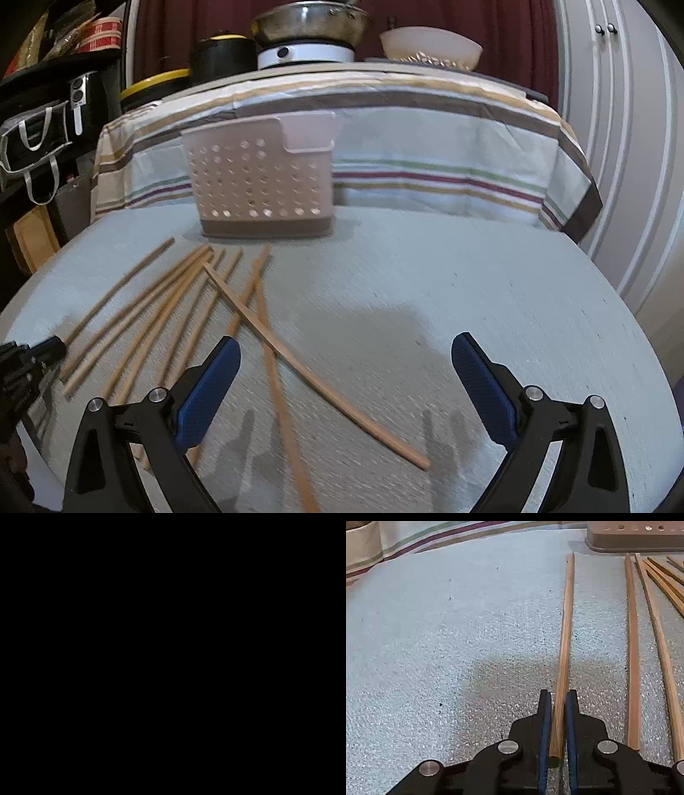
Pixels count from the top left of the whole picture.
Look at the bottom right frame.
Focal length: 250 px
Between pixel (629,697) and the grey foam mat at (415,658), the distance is 6.0 in.
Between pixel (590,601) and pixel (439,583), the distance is 7.0 in.
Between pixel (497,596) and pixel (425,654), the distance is 3.5 in.
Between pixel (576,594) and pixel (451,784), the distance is 7.3 in.
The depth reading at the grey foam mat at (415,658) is 7.3 in.
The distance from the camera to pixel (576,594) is 8.4 in.
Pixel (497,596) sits 9.2 in from the camera.
